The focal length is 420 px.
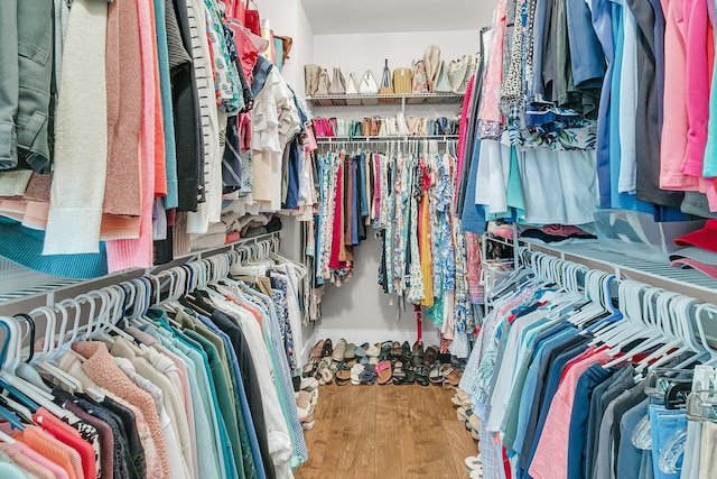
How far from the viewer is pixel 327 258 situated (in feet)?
10.0

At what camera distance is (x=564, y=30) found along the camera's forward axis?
104cm

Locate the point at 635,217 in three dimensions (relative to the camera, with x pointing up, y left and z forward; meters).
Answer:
(0.07, -0.84, 1.27)

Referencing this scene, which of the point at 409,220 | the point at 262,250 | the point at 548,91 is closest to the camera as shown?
the point at 548,91

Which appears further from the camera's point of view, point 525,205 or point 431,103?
point 431,103

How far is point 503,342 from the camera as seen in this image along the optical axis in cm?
141

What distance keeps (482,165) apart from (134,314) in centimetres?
127

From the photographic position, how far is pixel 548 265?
5.33 feet

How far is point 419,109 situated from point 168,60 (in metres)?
2.89

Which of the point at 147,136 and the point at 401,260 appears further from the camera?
the point at 401,260

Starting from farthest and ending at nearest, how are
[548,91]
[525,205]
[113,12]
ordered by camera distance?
[525,205] → [548,91] → [113,12]

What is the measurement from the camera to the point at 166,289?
140cm

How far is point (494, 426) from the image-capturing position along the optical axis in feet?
4.29

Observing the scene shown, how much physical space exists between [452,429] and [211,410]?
1.75 metres

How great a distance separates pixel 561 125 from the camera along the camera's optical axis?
134 centimetres

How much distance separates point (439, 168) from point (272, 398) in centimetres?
205

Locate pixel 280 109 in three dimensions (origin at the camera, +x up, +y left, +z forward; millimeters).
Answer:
(570, 341, 1846)

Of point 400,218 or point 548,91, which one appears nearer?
point 548,91

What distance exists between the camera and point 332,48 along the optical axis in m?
3.60

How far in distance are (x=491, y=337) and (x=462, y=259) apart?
54.1 inches

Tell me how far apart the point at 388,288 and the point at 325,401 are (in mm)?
873

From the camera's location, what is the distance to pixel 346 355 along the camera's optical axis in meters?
3.31

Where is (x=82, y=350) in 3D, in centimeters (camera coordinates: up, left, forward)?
(-25, 62, 94)
